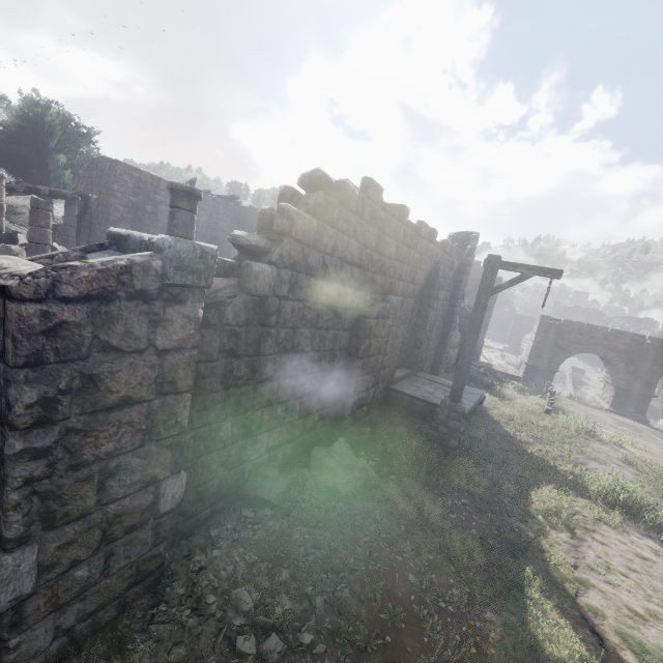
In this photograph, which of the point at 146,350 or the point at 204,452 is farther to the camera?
the point at 204,452

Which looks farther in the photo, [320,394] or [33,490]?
[320,394]

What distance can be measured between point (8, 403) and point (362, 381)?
19.6 feet

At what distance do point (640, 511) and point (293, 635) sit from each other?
7.35m

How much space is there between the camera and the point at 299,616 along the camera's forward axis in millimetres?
3475

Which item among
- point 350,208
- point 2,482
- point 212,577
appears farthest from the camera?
point 350,208

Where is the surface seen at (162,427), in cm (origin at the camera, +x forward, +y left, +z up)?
(308, 158, -89)

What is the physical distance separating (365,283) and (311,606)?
5.18m

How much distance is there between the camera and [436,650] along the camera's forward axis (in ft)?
11.5

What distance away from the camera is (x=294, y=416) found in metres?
5.78

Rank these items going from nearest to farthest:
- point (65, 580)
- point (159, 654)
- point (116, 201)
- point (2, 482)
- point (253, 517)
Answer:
point (2, 482) < point (65, 580) < point (159, 654) < point (253, 517) < point (116, 201)

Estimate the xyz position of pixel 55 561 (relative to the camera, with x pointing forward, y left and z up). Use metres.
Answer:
(2.56, 2.13, -1.78)

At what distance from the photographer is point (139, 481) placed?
119 inches

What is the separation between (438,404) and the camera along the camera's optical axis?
9.79 metres

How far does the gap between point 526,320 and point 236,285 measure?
57603 mm

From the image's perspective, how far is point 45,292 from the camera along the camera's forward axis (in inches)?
84.2

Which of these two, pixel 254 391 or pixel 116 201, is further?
pixel 116 201

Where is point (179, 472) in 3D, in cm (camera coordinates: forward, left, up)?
(338, 155, -144)

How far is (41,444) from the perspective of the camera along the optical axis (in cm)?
231

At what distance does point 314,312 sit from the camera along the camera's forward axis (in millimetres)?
5449

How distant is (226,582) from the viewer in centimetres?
374

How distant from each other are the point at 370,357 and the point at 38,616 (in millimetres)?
6027

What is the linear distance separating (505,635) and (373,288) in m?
5.64
